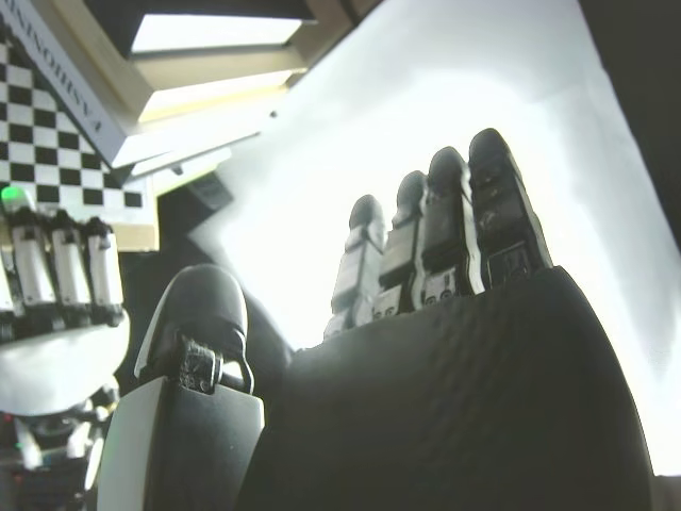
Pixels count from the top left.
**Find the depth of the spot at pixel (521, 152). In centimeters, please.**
Around 39 centimeters

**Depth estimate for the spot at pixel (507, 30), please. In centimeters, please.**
Around 33 centimeters

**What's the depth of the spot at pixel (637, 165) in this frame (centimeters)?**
Around 35 centimeters

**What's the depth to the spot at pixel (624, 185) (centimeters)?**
Around 37 centimeters

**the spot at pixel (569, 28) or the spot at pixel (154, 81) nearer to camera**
The spot at pixel (154, 81)

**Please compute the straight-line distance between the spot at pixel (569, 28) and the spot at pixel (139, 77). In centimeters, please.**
Around 35 centimeters

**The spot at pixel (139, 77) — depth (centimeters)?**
Around 21 centimeters

